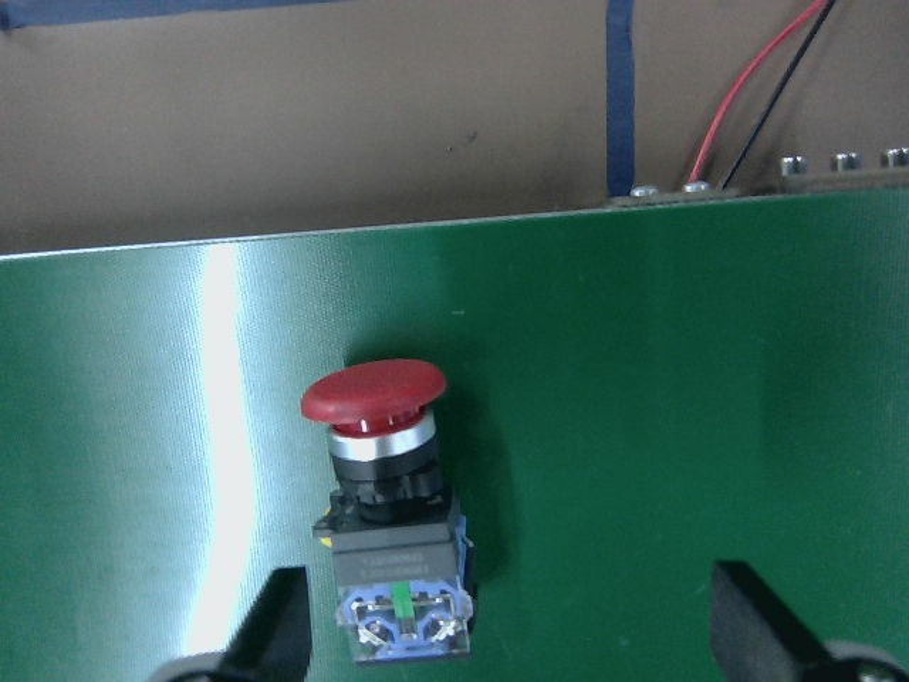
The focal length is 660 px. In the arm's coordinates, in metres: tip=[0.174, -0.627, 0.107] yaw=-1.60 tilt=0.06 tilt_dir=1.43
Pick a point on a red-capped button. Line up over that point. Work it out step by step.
Red-capped button: at (382, 498)
Going straight down, the gripper lands at: (505, 516)
Offset right in the picture ≈ -0.032 m
Offset up in the picture ≈ 0.016 m
Picture right, in the arm's axes = (cos(yaw), sin(yaw)) = (cos(-1.60), sin(-1.60)) = (-0.029, -1.000)
Picture up, in the arm's axes = (-sin(yaw), cos(yaw)) = (1.000, -0.029)
Move = offset right * picture right + offset up * picture up = -0.032 * (-0.029, -1.000) + 0.016 * (1.000, -0.029) = (0.017, 0.032) m
Goal = tip + move = (0.174, -0.627) + (0.017, 0.032) = (0.191, -0.595) m
Length of the move = sqrt(0.017^2 + 0.032^2) = 0.036 m
Lined up already (within 0.02 m)? 0.036 >= 0.02, so no
